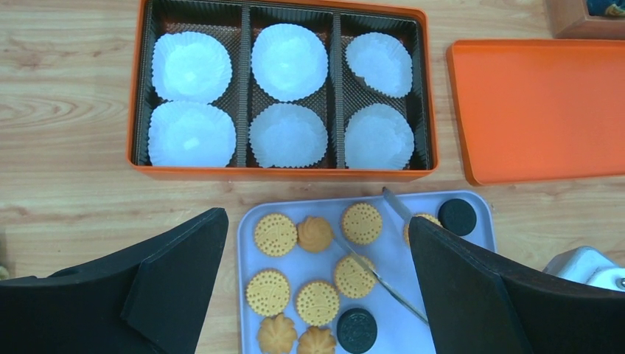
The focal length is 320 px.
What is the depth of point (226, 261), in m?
0.350
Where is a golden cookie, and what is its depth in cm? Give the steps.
Pixel: (274, 231)
Opposite edges: (275, 213), (275, 256)
Span in pixels = 256 - 213 = 43 px
Actual span ≈ 4.6 cm
Distance = focal length · actual span / span in pixels = 320 · 4.6 / 43 = 34.2 cm
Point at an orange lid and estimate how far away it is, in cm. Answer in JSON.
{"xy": [539, 88], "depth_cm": 45.1}
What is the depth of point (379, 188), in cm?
39.0
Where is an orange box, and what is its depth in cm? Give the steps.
Pixel: (228, 20)
Opposite edges: (130, 89), (431, 91)
Span in pixels = √((431 - 130)² + (91 - 89)²) = 301 px
Actual span ≈ 32.1 cm
Distance = focal length · actual span / span in pixels = 320 · 32.1 / 301 = 34.1 cm
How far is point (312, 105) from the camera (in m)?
0.376
